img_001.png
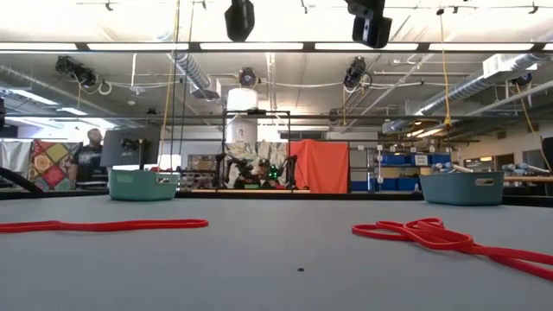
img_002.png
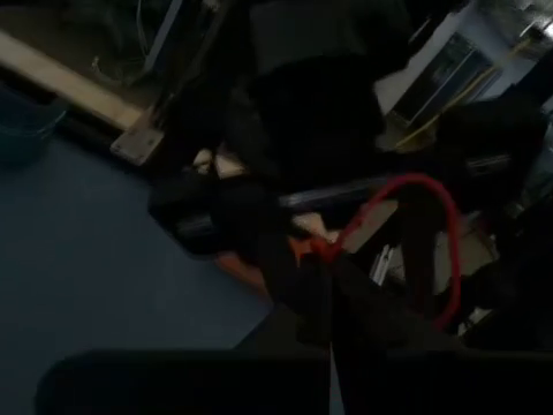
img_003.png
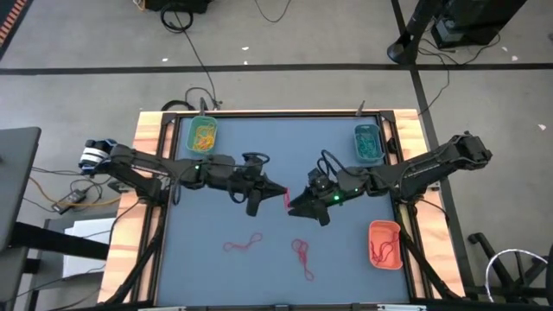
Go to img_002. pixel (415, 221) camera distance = 0.162 meters
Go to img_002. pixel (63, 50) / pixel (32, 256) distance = 2.568 meters
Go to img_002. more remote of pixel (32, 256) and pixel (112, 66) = Pixel (112, 66)
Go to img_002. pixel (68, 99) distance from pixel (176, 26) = 2.404 meters
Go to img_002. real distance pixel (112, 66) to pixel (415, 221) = 2.915 meters
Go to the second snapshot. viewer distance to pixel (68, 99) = 0.584 meters
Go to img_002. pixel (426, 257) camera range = 0.155 meters
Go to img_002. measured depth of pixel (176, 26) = 2.681 meters
